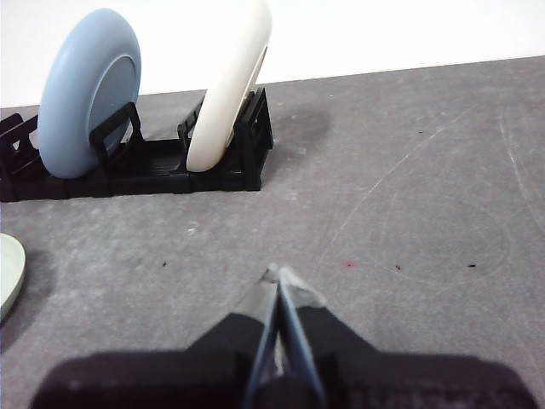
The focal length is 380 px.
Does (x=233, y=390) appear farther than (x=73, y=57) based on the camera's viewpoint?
No

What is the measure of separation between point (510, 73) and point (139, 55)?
1.820ft

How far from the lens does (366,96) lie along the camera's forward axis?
0.614 m

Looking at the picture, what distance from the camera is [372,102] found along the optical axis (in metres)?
0.589

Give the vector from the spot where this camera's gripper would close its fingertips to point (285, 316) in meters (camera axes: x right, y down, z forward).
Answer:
(0.002, 0.004, -0.031)

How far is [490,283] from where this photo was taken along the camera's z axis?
271 millimetres

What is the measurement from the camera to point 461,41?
26.51 inches

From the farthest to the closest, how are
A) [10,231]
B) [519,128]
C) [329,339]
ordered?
[519,128] → [10,231] → [329,339]

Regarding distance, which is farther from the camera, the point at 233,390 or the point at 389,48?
the point at 389,48

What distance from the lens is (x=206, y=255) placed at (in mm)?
338

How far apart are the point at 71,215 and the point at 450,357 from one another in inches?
17.60

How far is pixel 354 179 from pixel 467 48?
442 millimetres

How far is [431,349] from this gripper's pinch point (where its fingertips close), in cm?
15.1

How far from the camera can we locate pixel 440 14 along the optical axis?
655 mm

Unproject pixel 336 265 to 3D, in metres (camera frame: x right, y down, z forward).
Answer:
(0.046, 0.049, 0.306)

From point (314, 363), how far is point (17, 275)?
1.067 ft

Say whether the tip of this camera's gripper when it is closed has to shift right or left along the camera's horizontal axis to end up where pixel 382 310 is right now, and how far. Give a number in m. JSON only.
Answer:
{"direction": "right", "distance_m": 0.071}

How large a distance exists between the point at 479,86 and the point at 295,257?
44.9 centimetres

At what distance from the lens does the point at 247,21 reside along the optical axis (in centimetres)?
32.8

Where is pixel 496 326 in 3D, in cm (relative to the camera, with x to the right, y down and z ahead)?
(13.6, 7.7, 24.2)

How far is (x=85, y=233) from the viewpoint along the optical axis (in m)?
0.392

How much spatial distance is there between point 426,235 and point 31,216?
1.370 feet

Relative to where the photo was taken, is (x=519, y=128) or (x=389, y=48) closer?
(x=519, y=128)

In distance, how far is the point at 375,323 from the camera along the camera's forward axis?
0.256 meters

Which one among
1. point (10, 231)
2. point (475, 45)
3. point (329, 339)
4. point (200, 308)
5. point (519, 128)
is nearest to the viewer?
point (329, 339)

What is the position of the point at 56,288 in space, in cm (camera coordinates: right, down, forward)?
(-18.9, 7.2, 32.7)

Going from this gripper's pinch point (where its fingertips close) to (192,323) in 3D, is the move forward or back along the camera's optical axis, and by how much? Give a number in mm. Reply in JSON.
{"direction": "forward", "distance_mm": 143}
